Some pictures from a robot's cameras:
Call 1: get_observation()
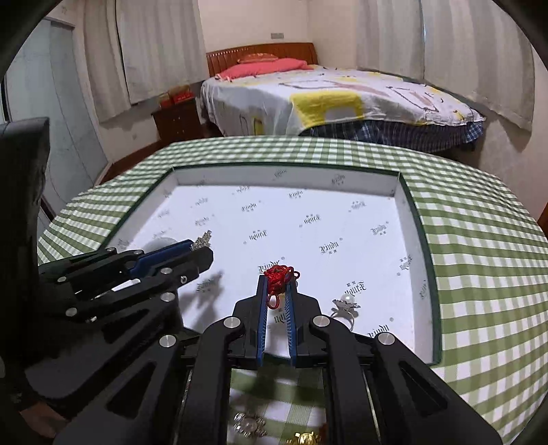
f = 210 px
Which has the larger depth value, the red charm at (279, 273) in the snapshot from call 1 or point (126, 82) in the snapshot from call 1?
Point (126, 82) in the snapshot from call 1 is more distant.
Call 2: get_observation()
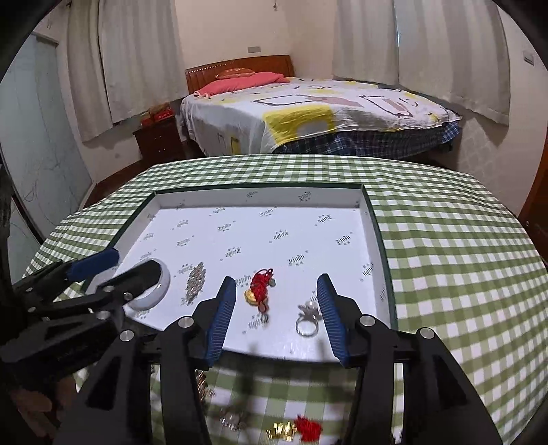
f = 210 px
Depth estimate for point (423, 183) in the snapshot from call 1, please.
I'd estimate 263 millimeters.
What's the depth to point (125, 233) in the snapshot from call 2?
Approximately 252 millimeters.
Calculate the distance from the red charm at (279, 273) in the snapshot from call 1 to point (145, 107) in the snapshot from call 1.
Best guess: 2571 millimeters.
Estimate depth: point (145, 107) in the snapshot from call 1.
Maybe 1713 millimeters.
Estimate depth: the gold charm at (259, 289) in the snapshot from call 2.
Roughly 183 millimeters from the viewpoint.
